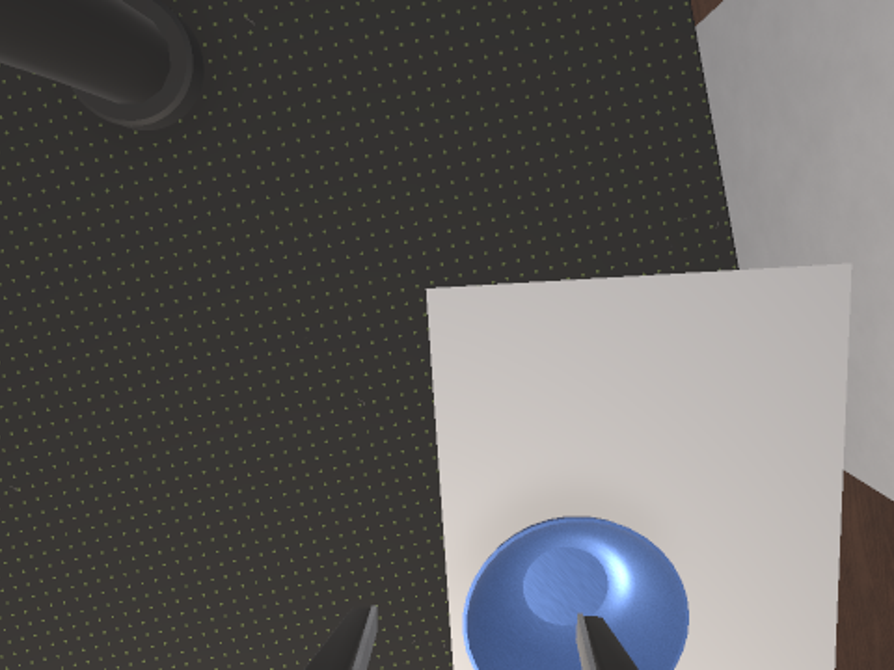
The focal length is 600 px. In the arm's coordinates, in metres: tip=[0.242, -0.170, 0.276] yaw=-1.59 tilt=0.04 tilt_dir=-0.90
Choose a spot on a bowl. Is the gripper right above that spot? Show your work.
Bowl: pixel (567, 583)
Spot straight below the gripper: (471, 376)
Offset right in the picture: about 0.082 m
Offset up in the picture: about -0.171 m
Picture right, in the arm's axes = (cos(yaw), sin(yaw)) = (cos(-1.59), sin(-1.59)) = (-0.019, -1.000)
Picture up, in the arm's axes = (-sin(yaw), cos(yaw)) = (1.000, -0.019)
Move = offset right * picture right + offset up * picture up = 0.082 * (-0.019, -1.000) + (-0.171) * (1.000, -0.019) = (-0.173, -0.079) m
Target = tip + move = (0.242, -0.170) + (-0.173, -0.079) = (0.069, -0.249) m
Distance to move = sqrt((-0.173)^2 + (-0.079)^2) = 0.190 m
Lined up (within 0.02 m)? 0.190 >= 0.02, so no
